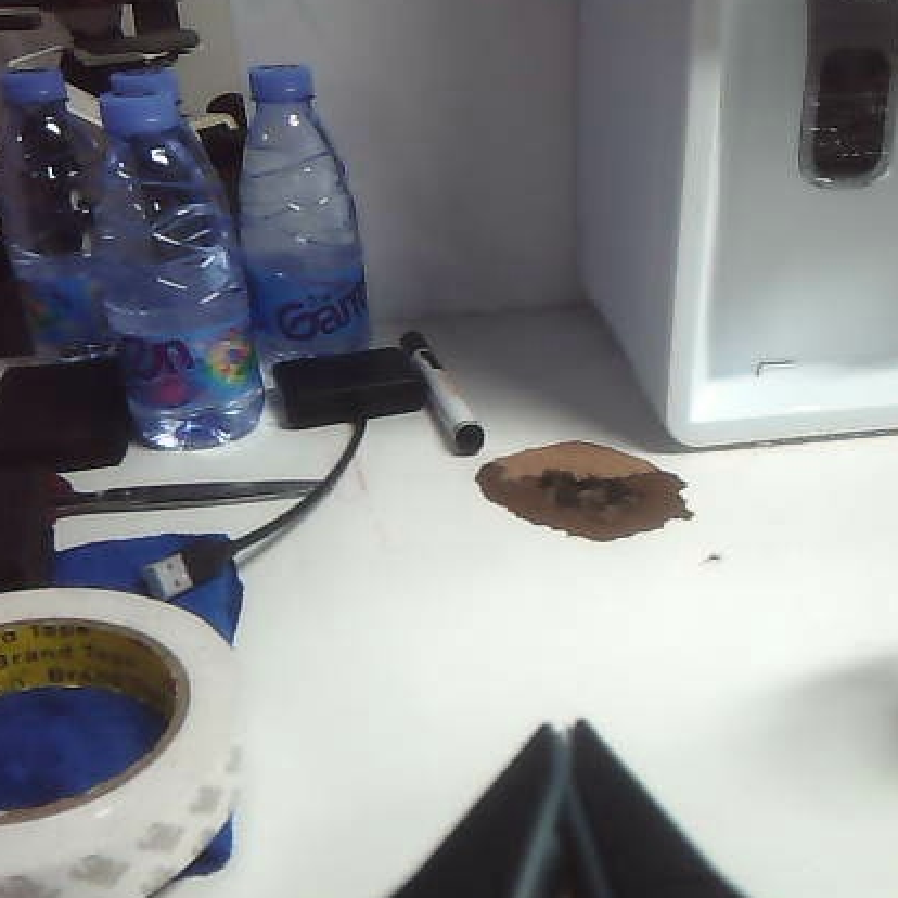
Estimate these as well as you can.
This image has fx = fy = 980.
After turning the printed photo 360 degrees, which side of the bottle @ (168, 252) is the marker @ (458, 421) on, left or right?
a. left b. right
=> b
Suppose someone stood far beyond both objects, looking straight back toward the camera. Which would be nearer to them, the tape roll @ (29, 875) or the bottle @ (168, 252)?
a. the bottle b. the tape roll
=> a
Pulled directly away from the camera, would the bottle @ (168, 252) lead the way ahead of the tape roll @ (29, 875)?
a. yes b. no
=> a
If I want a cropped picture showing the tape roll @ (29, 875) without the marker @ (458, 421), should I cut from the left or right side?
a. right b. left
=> a
